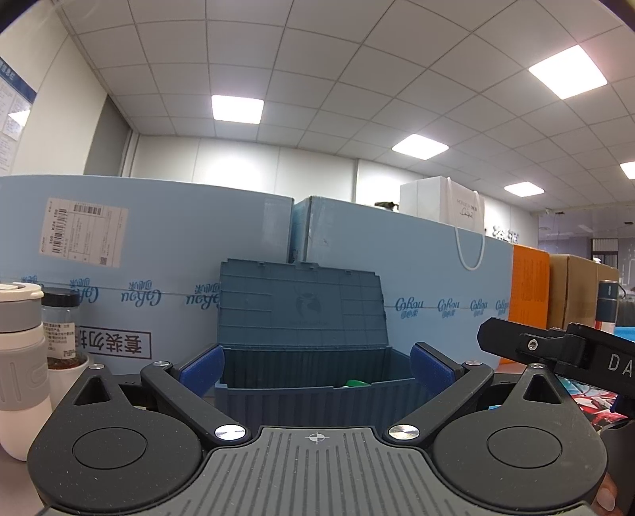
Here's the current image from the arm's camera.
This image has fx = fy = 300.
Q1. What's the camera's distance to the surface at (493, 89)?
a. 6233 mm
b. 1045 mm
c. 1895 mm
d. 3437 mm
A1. c

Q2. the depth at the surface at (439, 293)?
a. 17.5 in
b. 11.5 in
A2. a

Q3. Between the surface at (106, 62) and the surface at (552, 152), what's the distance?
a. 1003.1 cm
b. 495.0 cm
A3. b

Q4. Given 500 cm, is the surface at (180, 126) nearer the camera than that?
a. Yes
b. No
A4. a

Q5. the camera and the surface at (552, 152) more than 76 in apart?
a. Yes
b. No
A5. a

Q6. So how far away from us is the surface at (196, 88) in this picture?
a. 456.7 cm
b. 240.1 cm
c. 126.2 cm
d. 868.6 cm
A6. b

